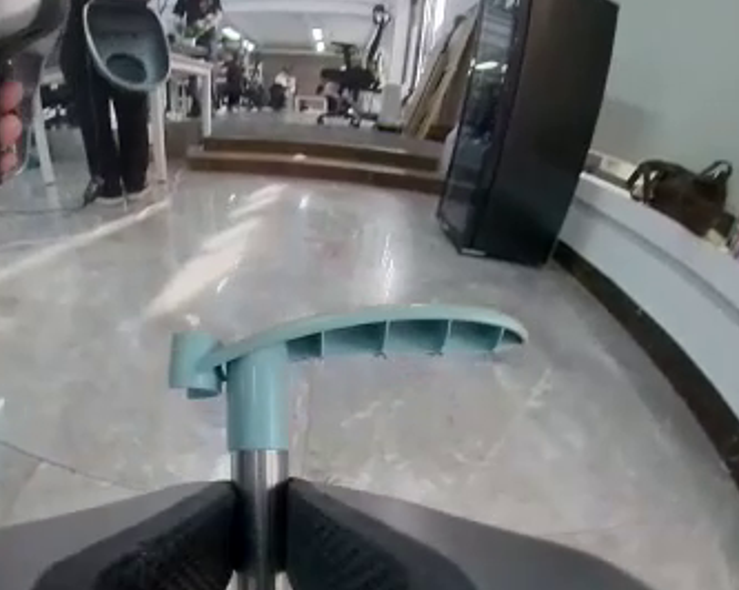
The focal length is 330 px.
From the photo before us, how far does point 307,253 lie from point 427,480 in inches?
32.35

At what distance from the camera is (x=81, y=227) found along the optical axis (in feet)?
3.381

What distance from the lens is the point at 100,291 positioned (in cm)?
70.1

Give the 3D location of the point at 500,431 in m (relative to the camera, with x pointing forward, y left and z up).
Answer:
(0.620, -0.254, -0.246)

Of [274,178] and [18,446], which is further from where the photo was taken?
[274,178]

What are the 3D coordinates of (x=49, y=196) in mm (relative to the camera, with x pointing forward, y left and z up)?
(1310, 1744, 619)

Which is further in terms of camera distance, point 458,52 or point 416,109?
point 416,109

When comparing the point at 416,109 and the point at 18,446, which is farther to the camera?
the point at 416,109

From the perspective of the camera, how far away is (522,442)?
607mm

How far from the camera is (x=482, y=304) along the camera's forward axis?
1.061 metres

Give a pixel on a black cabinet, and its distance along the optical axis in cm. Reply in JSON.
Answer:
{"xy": [524, 112], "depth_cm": 113.2}

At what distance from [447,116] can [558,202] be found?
2.006m

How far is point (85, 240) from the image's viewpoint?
934 mm

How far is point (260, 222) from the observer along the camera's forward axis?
132.0 cm

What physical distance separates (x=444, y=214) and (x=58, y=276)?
156.0 centimetres

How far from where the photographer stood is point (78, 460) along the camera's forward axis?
0.339 metres

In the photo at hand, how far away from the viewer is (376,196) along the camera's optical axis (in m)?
2.012

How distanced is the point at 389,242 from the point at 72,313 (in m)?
1.127

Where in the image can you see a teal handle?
[353,338]
